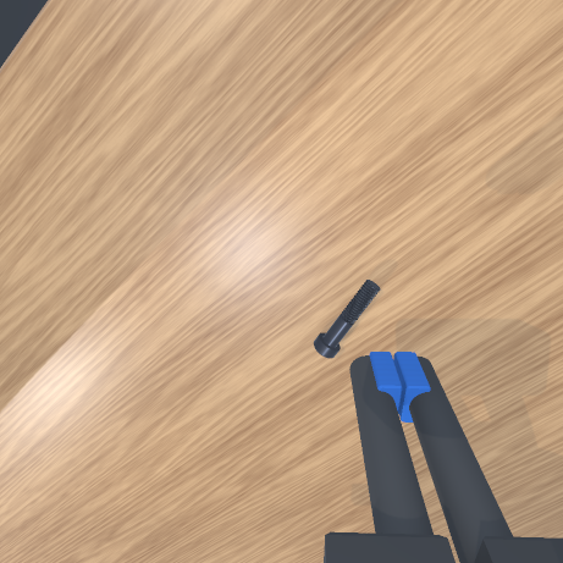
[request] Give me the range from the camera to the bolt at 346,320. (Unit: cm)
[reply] 16.3cm or so.
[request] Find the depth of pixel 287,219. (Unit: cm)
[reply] Pixel 287,219 sits about 15.4cm away.
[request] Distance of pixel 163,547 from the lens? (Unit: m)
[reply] Close to 0.261m.
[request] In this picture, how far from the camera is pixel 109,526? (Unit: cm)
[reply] I'd estimate 25.3cm.
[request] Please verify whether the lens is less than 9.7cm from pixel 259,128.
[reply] no
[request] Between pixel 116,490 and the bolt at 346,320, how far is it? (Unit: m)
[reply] It comes to 0.191m.
